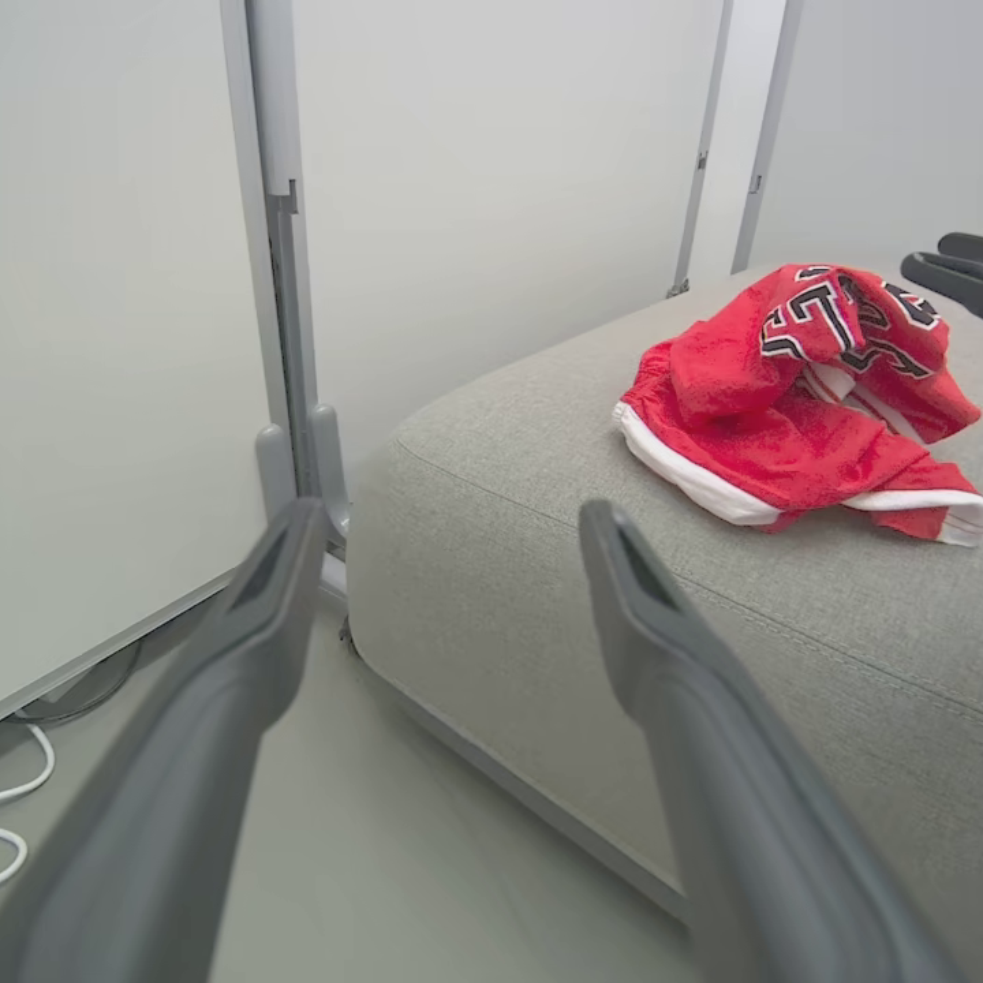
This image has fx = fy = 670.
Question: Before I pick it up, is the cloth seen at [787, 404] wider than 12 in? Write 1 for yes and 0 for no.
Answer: 0

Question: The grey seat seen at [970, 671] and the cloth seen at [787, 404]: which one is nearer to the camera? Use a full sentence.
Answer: Checking the grey seat seen at [970, 671] against the cloth seen at [787, 404], the one with less depth is the grey seat.

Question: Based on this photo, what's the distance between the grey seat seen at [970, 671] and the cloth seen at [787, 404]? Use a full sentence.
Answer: The Euclidean distance from the grey seat seen at [970, 671] to the cloth seen at [787, 404] measures 183 mm.

